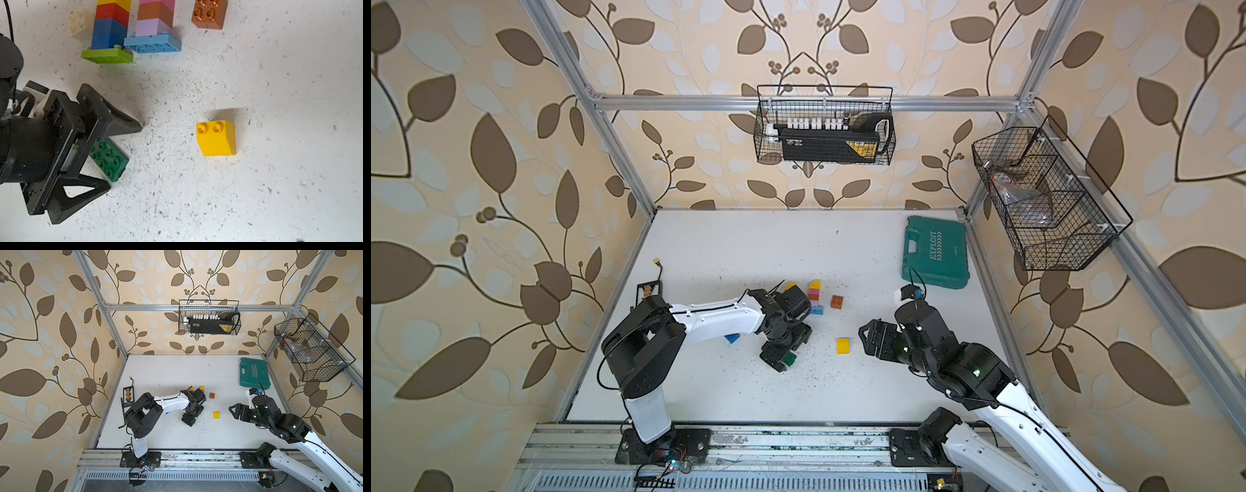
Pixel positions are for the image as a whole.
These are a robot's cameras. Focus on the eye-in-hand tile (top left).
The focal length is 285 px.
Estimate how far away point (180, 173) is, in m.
0.324
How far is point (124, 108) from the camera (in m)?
0.375
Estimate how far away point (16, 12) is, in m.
0.525
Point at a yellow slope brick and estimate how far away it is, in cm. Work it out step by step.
Position in the image: (217, 139)
Endpoints: (215, 121), (217, 156)
Size in pixels = sqrt((217 - 215)**2 + (156 - 121)**2) = 35 px
Actual size ~ 3.5 cm
Distance from the camera = focal length * actual size / size in pixels = 285 * 3.5 / 35 = 28.5 cm
